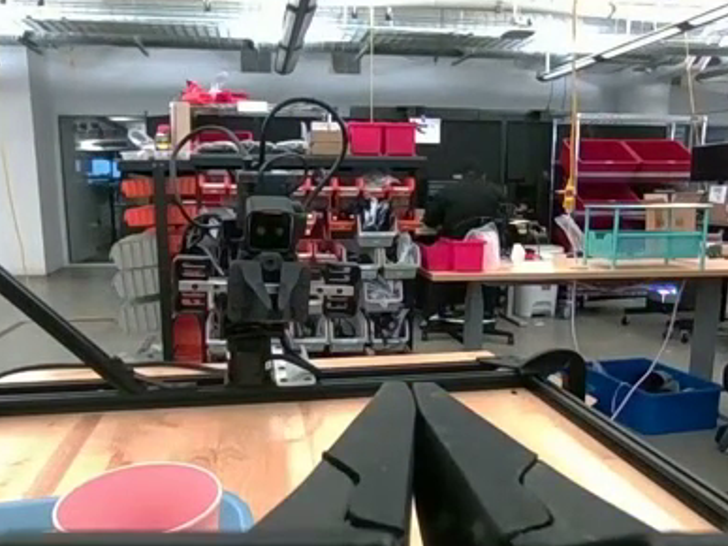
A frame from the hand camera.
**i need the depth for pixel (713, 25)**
4.97 m

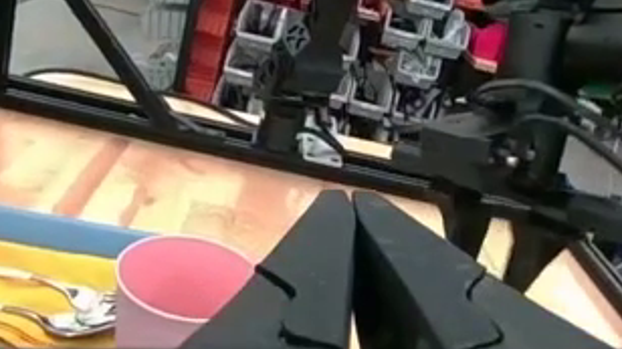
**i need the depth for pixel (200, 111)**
0.85 m

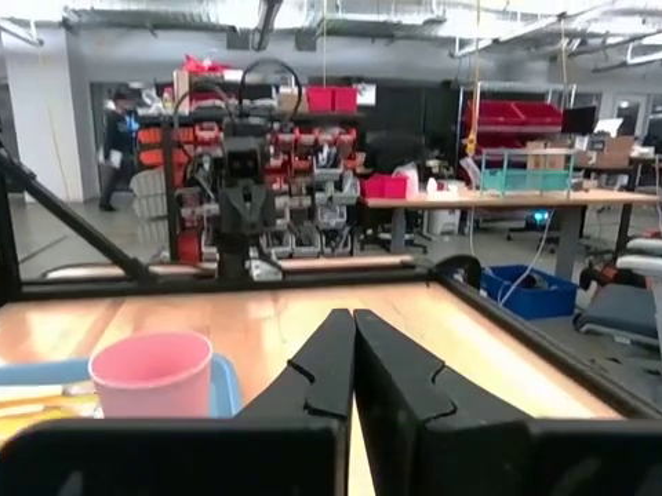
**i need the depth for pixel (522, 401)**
0.44 m

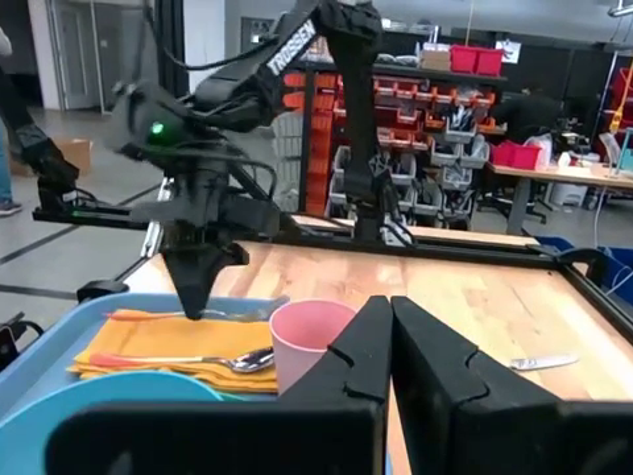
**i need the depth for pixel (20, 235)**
2.68 m

